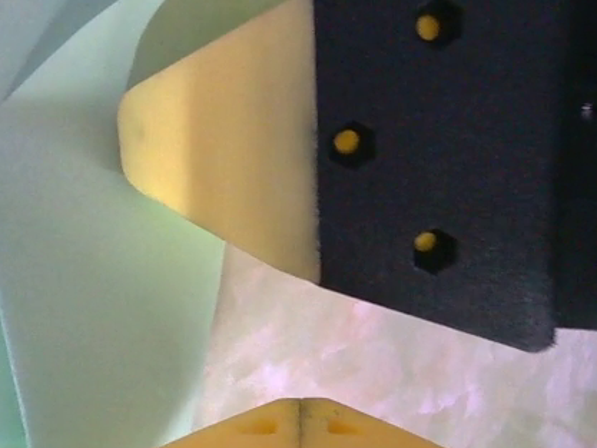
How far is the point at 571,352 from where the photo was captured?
0.856 ft

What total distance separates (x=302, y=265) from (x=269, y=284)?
51mm

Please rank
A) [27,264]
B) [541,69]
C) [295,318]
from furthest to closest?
1. [295,318]
2. [27,264]
3. [541,69]

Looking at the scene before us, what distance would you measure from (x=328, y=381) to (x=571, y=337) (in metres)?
0.167

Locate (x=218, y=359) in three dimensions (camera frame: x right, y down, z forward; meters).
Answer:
(-0.016, 0.028, 0.116)

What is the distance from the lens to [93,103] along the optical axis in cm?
9.1

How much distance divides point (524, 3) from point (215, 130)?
41 millimetres

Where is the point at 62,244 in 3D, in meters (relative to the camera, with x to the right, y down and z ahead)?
(-0.038, 0.003, 0.090)

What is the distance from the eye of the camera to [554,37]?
0.064 m

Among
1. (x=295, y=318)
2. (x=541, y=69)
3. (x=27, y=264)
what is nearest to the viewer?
(x=541, y=69)

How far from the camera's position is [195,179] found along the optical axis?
0.081 m

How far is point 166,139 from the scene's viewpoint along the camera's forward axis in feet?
0.272

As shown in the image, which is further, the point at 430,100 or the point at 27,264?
the point at 27,264

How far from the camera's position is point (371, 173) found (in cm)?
7.0

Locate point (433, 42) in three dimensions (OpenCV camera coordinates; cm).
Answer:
(1.6, -2.2, 6.7)

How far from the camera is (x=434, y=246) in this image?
74 mm

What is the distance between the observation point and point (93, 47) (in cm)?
8.9

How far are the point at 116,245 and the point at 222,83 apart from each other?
3.9 cm

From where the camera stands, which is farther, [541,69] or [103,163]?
[103,163]

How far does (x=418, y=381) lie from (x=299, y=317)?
6.0 centimetres

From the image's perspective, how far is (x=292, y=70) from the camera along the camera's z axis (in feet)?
0.221

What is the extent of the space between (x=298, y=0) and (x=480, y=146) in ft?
0.091

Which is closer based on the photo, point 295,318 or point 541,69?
point 541,69
